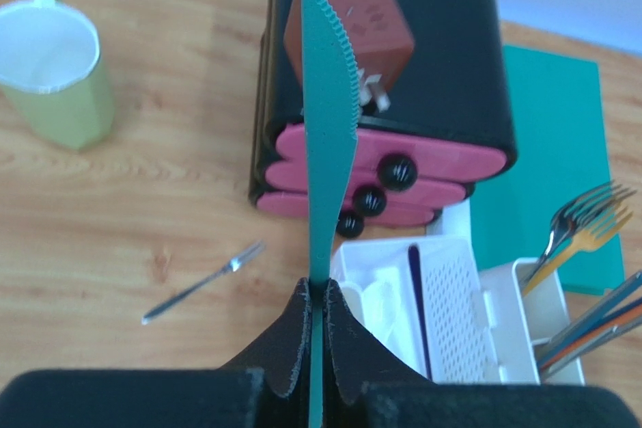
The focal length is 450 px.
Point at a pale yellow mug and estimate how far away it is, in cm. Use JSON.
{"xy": [39, 59], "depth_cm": 38.6}
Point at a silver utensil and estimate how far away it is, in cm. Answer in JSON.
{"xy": [237, 262], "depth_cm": 43.3}
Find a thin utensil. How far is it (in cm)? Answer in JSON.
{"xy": [592, 236], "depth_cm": 32.4}
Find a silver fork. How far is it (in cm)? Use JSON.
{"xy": [595, 202], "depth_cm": 31.2}
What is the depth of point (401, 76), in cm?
32.0
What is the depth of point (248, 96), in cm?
49.7
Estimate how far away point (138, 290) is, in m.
0.404
